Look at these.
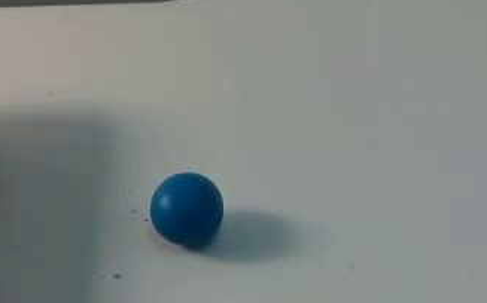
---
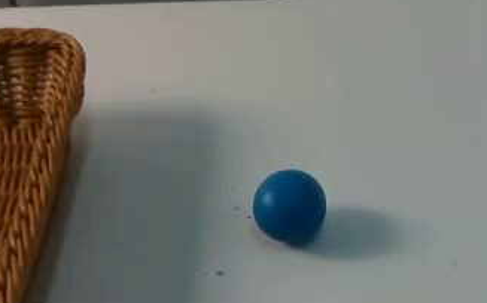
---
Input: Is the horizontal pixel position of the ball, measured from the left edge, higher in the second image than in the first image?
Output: yes
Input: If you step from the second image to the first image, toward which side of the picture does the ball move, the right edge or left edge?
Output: left edge
